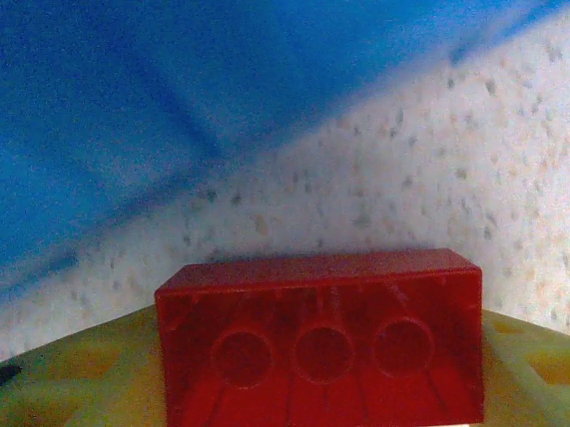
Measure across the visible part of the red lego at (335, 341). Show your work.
True span: about 6.3 cm
Opposite edges: (163, 349), (480, 335)
Span in pixels = sqrt((480 - 163)^2 + (349 - 335)^2) = 317 px
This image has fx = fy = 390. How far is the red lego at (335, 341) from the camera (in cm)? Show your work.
Distance from the camera = focal length * true span / span in pixels = 390 * 6.3 / 317 = 7.8 cm
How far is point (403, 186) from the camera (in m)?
0.10
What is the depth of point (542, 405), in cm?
5.8
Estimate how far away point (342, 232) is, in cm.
9.9
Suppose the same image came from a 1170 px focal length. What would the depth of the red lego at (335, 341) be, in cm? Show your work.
Distance from the camera = focal length * true span / span in pixels = 1170 * 6.3 / 317 = 23.3 cm
